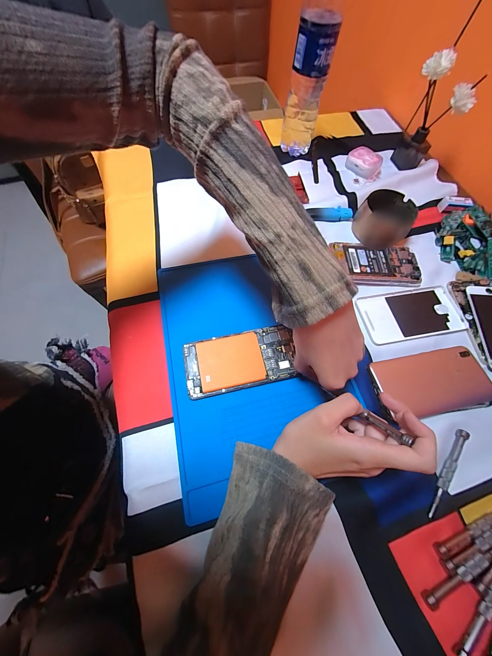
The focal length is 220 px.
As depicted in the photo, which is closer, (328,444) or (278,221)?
(278,221)

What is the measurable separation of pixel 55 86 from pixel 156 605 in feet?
1.317

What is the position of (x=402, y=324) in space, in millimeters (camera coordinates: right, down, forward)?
(230, -5, 328)

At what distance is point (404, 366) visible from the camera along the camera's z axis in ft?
0.974

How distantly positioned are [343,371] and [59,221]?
105.9cm

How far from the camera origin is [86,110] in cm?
15.4

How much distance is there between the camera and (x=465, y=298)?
346 millimetres

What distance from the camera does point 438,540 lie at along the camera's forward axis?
22.6cm

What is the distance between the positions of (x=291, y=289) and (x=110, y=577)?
31.07 inches

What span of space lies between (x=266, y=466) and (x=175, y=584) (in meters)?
0.129

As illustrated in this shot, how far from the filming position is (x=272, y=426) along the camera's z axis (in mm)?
262

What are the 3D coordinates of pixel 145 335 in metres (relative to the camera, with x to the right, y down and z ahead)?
(-0.139, 0.011, 0.308)

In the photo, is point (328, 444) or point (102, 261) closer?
point (328, 444)

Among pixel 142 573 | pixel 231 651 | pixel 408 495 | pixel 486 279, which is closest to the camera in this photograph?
pixel 231 651

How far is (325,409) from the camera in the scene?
20.2cm

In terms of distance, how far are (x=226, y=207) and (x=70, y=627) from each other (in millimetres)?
752

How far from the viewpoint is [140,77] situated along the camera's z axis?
16.3cm

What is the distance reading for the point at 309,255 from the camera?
166 mm

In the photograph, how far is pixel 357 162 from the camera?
0.453 m

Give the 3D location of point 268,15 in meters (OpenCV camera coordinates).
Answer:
(0.089, -1.254, 0.895)

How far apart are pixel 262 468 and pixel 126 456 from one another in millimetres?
152

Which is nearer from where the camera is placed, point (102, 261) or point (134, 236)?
point (134, 236)

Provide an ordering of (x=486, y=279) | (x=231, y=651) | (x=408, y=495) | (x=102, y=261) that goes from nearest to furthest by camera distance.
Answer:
(x=231, y=651) → (x=408, y=495) → (x=486, y=279) → (x=102, y=261)
